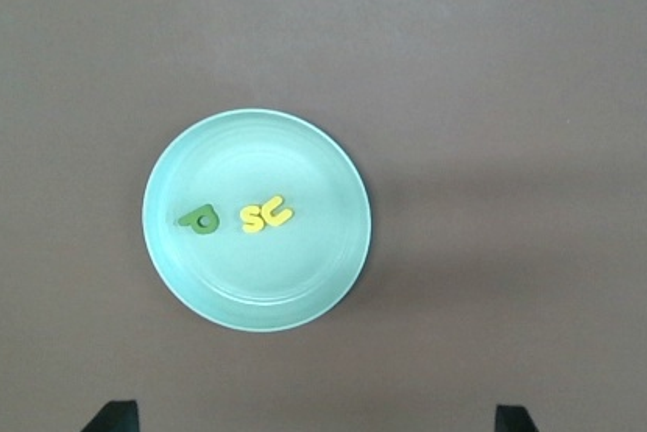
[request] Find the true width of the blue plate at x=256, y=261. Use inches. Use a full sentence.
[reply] The estimated width of the blue plate at x=256, y=261 is 7.8 inches.
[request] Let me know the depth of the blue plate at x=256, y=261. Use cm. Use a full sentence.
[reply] The range from the camera to the blue plate at x=256, y=261 is 55.1 centimetres.
